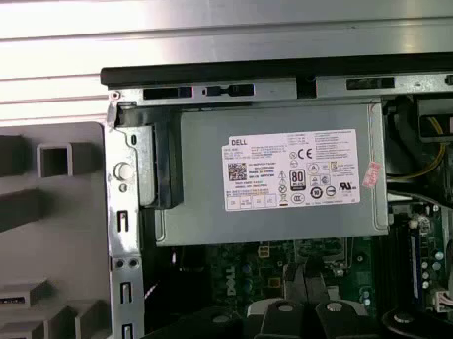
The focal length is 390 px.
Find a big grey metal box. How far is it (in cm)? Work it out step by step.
Pixel: (202, 220)
Edges: (183, 177), (367, 167)
Size in pixels = sqrt((367 - 183)^2 + (177 - 167)^2) = 184 px
Real size ≈ 10.6 cm
Depth = focal length * real size / size in pixels = 390 * 10.6 / 184 = 22.5 cm
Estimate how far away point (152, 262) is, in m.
0.222
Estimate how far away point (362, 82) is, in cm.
21.8
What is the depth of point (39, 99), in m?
0.240
